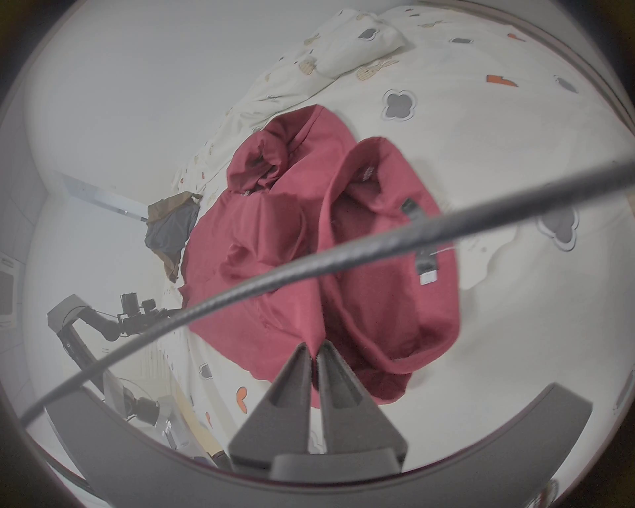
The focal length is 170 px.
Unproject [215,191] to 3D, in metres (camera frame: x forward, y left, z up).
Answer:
(0.559, 0.379, 0.231)

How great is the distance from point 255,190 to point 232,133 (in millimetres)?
424

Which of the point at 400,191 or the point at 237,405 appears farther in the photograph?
the point at 237,405

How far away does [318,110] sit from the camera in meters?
0.203

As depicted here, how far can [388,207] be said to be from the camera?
0.127 metres

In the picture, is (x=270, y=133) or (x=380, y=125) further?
(x=270, y=133)

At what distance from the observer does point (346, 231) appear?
15.1 centimetres

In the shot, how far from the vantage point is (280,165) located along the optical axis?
0.225 m

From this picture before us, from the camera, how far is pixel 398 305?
11.2 cm

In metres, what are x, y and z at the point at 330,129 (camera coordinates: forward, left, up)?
(0.201, -0.018, 0.169)

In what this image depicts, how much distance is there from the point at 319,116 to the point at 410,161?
0.514 feet

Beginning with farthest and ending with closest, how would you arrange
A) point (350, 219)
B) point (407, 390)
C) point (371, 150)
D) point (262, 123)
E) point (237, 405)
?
1. point (262, 123)
2. point (237, 405)
3. point (350, 219)
4. point (371, 150)
5. point (407, 390)

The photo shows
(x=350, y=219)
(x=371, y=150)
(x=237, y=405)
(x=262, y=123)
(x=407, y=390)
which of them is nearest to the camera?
(x=407, y=390)

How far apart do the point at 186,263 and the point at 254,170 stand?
0.482m

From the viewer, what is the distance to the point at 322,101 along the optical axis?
0.263 metres

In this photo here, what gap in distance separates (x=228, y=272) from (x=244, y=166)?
0.156 meters

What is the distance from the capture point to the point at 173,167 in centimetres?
112.1

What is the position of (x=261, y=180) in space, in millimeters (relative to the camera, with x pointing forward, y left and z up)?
(250, 88, 116)

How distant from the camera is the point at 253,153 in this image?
207mm

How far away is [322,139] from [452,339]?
258 mm

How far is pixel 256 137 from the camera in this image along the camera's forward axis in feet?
0.698

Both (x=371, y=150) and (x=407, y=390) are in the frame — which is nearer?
(x=407, y=390)

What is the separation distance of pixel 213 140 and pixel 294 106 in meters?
0.466
